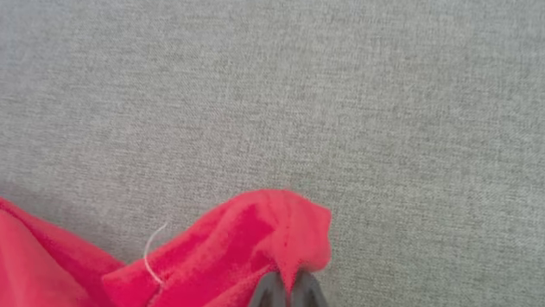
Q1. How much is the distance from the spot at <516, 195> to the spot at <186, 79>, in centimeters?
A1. 14.8 centimeters

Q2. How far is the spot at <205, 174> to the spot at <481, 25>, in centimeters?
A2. 13.6 centimeters

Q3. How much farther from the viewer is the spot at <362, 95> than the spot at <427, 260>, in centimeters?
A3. 2.9 centimeters

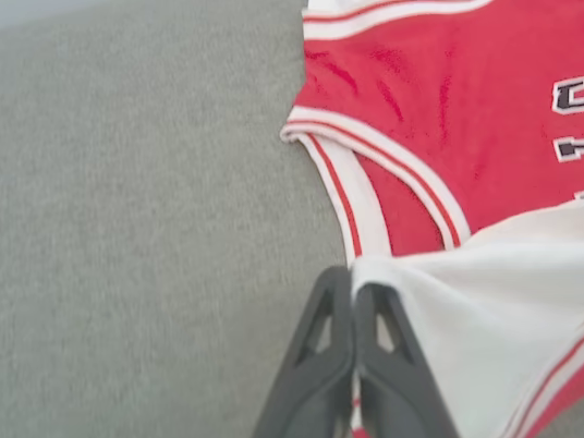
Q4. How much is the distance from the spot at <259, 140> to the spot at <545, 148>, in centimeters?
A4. 15.7 centimeters

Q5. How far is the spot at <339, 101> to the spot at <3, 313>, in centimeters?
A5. 20.5 centimeters

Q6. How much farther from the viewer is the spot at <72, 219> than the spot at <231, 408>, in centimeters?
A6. 6.3 centimeters

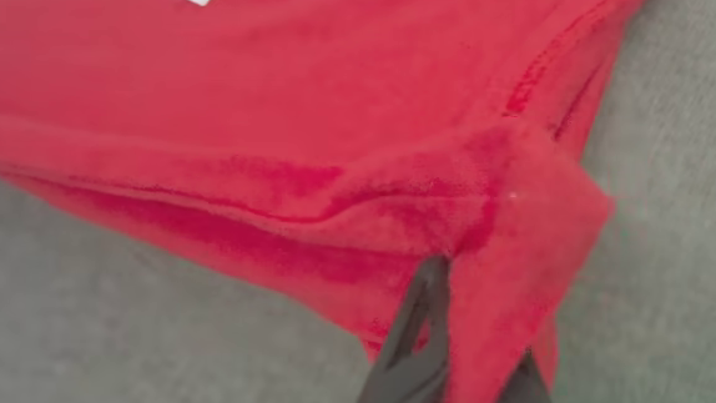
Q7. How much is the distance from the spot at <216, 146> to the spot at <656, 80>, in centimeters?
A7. 12.4 centimeters

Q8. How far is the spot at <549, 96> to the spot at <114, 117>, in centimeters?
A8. 12.2 centimeters

